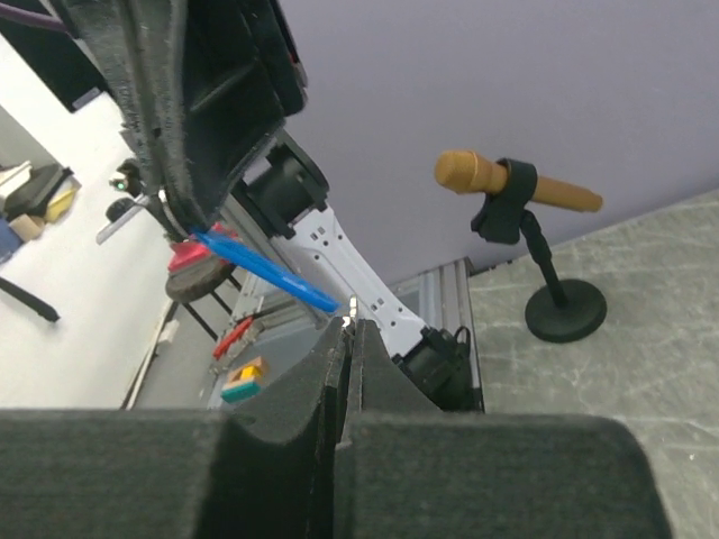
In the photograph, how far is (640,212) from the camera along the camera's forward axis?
0.764 m

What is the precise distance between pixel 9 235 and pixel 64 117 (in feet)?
2.995

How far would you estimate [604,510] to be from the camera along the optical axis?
0.029 m

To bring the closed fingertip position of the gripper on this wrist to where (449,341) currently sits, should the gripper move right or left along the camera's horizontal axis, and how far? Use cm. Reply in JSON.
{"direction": "right", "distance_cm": 11.1}

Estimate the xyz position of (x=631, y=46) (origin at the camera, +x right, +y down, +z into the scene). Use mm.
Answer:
(360, -294, 626)

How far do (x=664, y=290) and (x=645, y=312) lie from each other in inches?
1.72

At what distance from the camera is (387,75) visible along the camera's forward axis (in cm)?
68.6

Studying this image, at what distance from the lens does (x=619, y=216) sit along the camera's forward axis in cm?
77.1

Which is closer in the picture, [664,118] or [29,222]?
[664,118]

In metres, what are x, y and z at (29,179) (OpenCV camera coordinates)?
(-1.874, -0.515, 2.797)

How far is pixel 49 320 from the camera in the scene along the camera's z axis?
2466mm

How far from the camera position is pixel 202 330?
9.547ft

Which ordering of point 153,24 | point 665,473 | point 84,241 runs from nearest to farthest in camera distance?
point 153,24, point 665,473, point 84,241

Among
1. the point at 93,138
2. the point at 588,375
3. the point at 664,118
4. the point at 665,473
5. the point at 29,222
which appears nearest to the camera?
the point at 665,473

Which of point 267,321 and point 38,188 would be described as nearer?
point 267,321

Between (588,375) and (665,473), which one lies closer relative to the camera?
(665,473)

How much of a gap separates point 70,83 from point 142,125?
0.833m

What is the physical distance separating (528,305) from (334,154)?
0.377m

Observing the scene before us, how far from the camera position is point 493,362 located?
27.05 inches

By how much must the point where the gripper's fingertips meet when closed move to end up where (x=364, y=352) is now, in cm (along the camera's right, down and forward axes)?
(0.3, 0.1, -3.8)

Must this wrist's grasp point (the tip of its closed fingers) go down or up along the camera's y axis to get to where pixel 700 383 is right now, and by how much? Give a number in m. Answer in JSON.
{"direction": "down", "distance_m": 0.108}

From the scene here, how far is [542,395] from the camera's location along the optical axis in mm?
612

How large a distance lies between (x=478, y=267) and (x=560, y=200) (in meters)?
0.294

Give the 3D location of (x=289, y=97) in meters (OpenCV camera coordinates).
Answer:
(-0.028, -0.068, 0.194)

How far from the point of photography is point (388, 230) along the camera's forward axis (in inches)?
33.64

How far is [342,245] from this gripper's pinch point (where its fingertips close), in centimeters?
40.6
